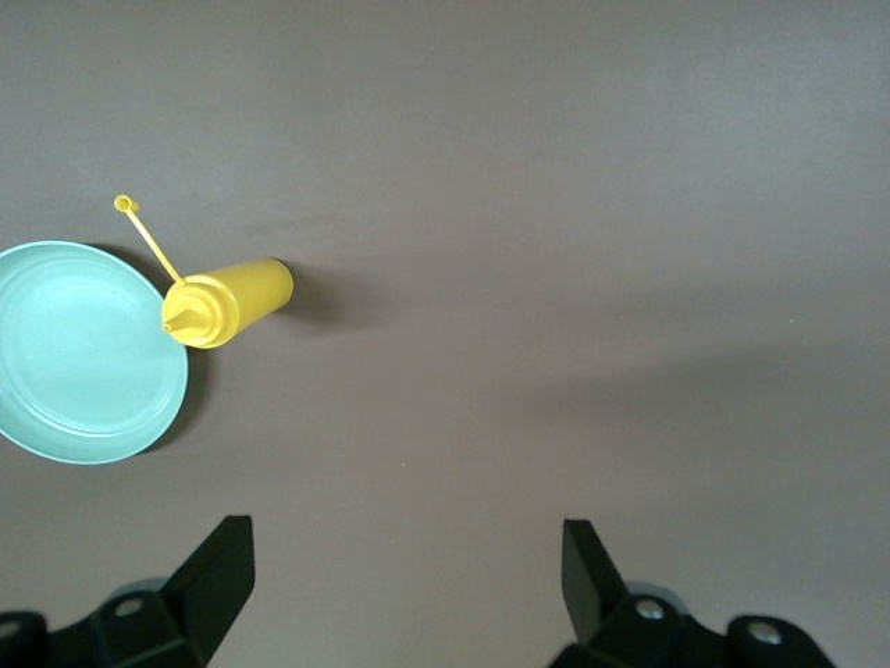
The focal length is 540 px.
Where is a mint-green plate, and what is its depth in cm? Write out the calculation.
Position in the image: (93, 376)
Edge pixels: (93, 248), (93, 464)
Size in the image = 464 − 248 = 216 px
Real size ≈ 19.3 cm
Distance = focal length × real size ÷ size in the image = 540 × 19.3 ÷ 216 = 48.2 cm
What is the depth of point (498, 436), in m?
0.503
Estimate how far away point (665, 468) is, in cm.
51.2
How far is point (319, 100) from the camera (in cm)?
44.0
